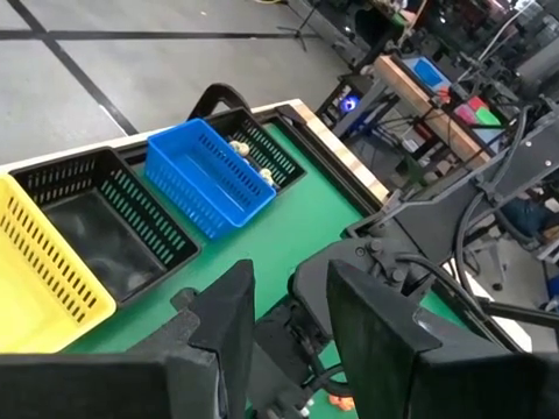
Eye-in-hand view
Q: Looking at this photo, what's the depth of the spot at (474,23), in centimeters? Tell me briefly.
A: In this image, the depth of the spot at (474,23) is roughly 350.8 cm.
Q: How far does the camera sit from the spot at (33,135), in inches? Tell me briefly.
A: Relative to the camera, the spot at (33,135) sits at a depth of 56.1 in.
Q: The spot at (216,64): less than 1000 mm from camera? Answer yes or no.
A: no
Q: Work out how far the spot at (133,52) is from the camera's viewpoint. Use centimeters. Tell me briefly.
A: Relative to the camera, the spot at (133,52) sits at a depth of 226.4 cm.
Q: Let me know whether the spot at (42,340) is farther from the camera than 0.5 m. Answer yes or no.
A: no
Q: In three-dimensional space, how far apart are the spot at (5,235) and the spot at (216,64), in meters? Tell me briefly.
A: The distance separating the spot at (5,235) and the spot at (216,64) is roughly 2.775 m.
